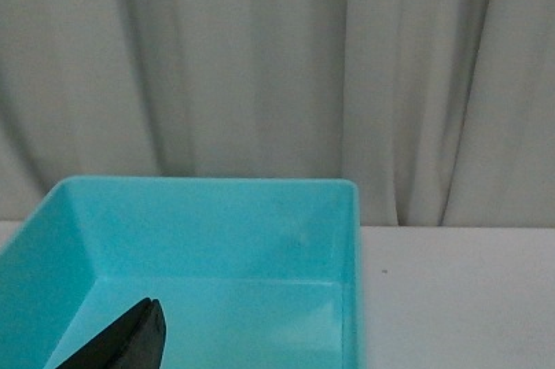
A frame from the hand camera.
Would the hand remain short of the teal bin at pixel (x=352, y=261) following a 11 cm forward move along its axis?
yes

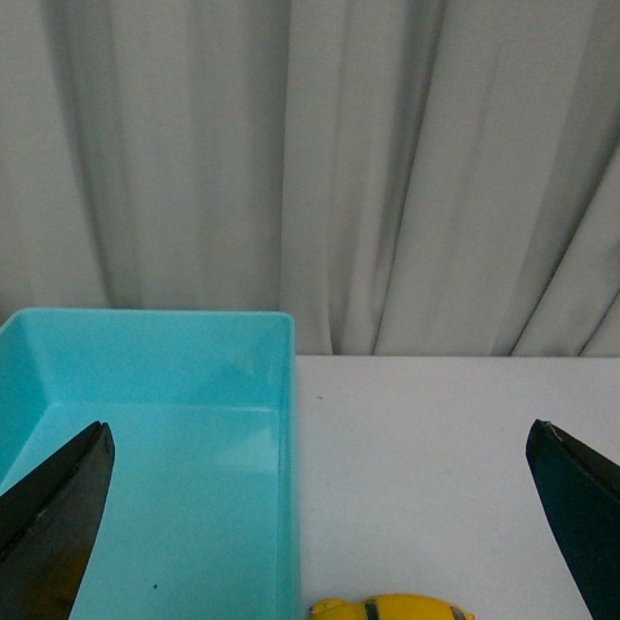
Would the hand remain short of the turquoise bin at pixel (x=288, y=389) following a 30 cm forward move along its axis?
no

